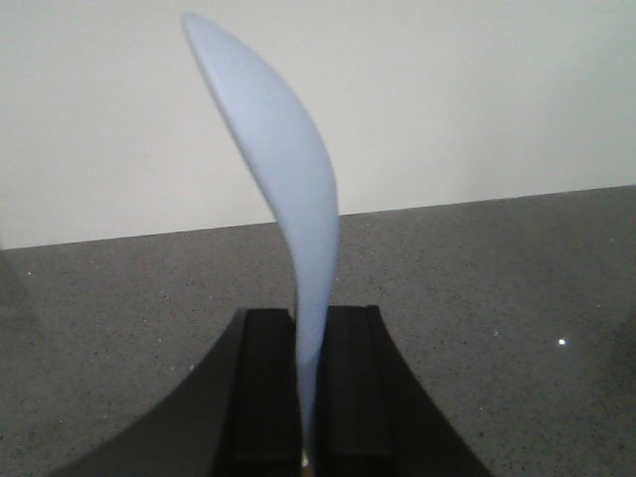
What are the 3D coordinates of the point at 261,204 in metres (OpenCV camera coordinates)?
(-0.063, -0.019, 0.688)

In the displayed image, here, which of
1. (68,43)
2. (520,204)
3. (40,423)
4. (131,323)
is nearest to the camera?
(40,423)

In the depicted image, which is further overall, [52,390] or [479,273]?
[479,273]

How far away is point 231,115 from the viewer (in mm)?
87

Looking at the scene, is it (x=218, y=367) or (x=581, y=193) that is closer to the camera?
(x=218, y=367)

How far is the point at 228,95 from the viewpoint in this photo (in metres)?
0.088

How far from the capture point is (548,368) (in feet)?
1.448

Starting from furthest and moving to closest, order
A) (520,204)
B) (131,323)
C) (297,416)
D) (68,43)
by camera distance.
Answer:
(520,204)
(68,43)
(131,323)
(297,416)

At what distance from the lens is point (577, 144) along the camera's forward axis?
27.70 inches

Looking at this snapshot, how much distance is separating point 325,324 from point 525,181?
69.8 centimetres

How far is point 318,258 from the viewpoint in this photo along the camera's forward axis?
9.2cm

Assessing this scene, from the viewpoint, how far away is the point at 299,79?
612 mm

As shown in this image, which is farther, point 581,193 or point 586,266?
point 581,193

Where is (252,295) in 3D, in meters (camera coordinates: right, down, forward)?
(-0.060, 0.087, 0.551)

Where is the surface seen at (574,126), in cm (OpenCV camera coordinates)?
(37.4, -12.7, 69.1)

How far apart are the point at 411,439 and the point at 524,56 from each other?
0.667m

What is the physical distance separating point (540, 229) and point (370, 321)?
0.615 m

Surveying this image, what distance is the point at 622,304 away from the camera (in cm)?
51.1

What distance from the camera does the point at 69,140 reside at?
60.9 centimetres

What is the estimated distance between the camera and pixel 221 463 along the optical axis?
6.5cm

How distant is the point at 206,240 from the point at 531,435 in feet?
1.434

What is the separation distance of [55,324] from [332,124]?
399mm
